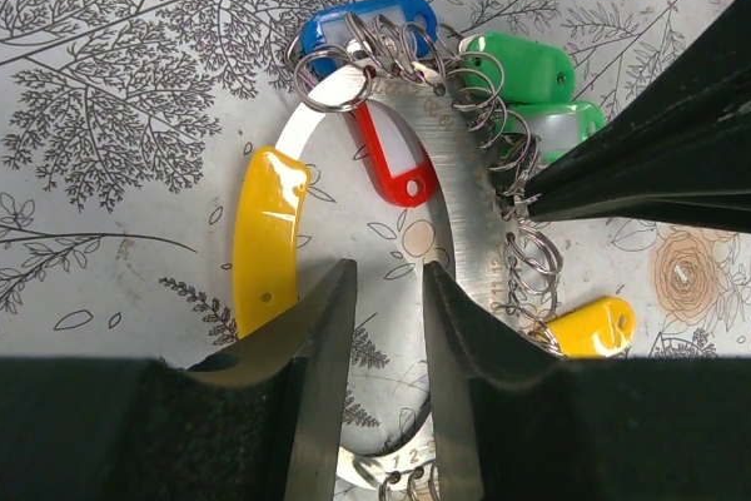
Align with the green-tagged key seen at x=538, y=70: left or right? I'm going with right.
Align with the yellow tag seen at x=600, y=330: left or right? I'm going with right.
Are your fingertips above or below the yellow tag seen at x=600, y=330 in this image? In the image, the fingertips are above the yellow tag seen at x=600, y=330.
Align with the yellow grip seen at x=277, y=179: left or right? I'm going with left.
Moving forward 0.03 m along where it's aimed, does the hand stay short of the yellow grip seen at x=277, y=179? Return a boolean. False
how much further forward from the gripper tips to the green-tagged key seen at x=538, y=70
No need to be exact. 7 cm more.
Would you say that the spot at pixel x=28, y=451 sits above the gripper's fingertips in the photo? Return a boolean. False.
